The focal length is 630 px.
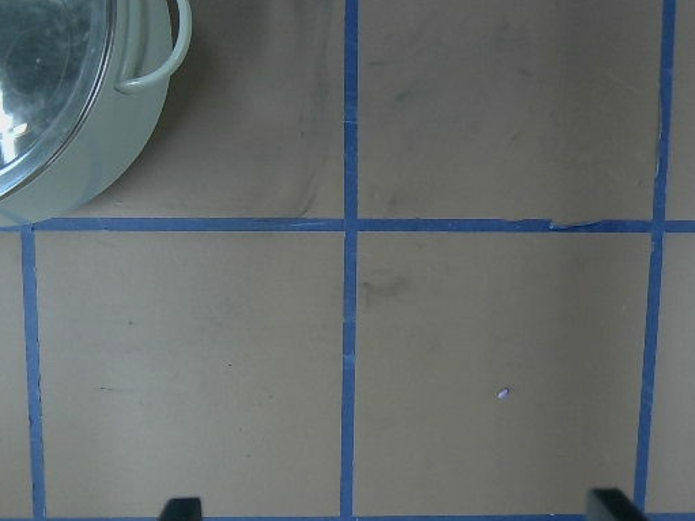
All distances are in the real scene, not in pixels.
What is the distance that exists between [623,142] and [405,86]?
0.558ft

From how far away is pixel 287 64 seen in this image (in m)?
0.464

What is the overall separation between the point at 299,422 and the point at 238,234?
0.155 metres

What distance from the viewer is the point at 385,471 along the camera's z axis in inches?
19.63

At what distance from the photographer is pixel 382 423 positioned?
49.5 cm

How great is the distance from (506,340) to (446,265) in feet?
0.249

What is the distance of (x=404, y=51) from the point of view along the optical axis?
465 millimetres

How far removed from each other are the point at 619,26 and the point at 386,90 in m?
0.178

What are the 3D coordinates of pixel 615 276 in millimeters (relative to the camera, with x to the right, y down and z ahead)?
(208, 13, 487)

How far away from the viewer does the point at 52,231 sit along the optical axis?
1.552ft

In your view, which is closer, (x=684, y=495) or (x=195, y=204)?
(x=195, y=204)

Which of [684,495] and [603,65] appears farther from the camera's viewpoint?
[684,495]

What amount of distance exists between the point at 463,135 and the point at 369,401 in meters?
0.217

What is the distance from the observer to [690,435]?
1.645 ft

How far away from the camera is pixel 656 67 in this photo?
1.543 ft

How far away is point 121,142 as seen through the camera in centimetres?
39.2

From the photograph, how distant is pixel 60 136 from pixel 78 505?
313 mm

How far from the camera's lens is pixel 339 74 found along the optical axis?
1.529 feet

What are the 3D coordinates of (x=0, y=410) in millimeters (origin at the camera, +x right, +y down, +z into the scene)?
(-270, 116, 486)

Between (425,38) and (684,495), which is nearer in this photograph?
(425,38)

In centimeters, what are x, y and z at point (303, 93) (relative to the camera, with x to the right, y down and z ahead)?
(-3.2, -12.4, 46.7)
